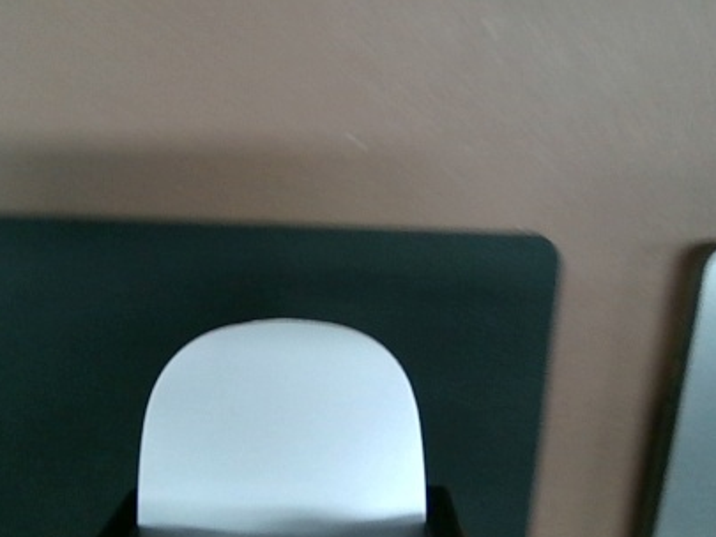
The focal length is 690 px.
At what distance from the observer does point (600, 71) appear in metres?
0.200

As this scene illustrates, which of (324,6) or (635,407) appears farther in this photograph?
(635,407)

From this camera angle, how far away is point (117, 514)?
143 millimetres

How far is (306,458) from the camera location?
0.143 meters

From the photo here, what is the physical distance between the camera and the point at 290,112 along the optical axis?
199mm

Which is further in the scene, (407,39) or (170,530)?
(407,39)

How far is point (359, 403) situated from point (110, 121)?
0.115 m

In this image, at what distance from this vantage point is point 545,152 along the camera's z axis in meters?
0.205

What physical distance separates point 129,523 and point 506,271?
12.9 cm

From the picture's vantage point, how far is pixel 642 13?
19.6cm

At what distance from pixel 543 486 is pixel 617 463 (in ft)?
0.084

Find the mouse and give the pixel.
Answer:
(285, 493)

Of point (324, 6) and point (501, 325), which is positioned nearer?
point (324, 6)

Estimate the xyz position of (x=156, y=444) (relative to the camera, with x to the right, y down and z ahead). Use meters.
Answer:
(-0.042, 0.037, 0.143)

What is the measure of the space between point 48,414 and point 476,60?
0.173 metres

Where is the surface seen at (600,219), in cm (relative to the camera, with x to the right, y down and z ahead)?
(7.3, -1.5, 21.0)

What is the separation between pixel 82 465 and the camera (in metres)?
0.223

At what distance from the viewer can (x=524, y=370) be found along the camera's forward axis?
22.0 centimetres
